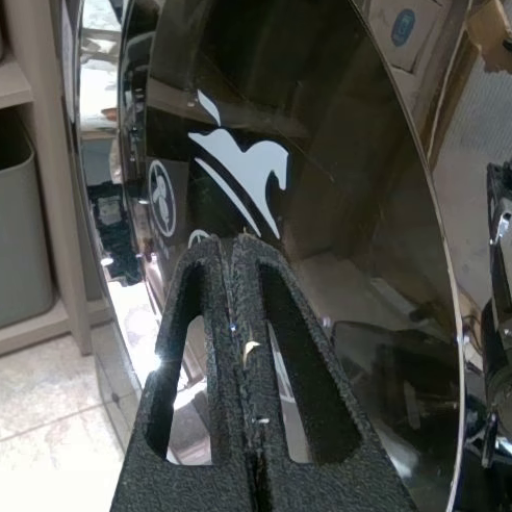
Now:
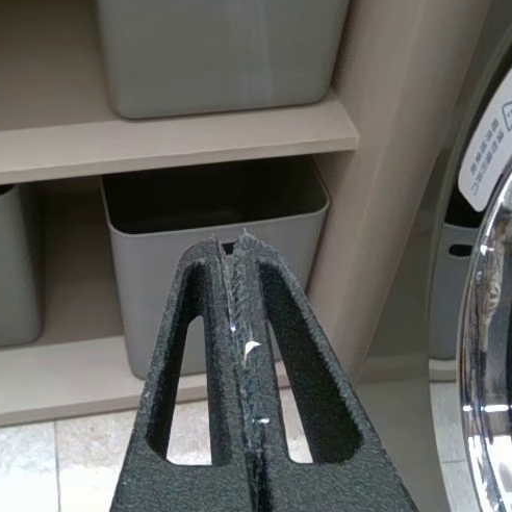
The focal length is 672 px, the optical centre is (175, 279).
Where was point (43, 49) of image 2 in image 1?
out of view
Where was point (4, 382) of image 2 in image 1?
out of view
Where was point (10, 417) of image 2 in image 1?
out of view
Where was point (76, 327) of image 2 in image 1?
out of view
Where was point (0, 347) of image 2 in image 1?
out of view
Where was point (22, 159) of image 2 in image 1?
out of view
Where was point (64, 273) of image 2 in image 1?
out of view
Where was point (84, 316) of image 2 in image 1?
out of view
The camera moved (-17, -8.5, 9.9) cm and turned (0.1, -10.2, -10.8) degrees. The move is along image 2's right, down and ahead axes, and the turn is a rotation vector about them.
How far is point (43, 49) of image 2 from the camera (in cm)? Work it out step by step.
Same point in image 1: out of view, so can't triangulate
Depth ≈ 78.4 cm
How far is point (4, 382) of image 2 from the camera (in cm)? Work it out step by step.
Same point in image 1: out of view, so can't triangulate
Depth ≈ 95.0 cm
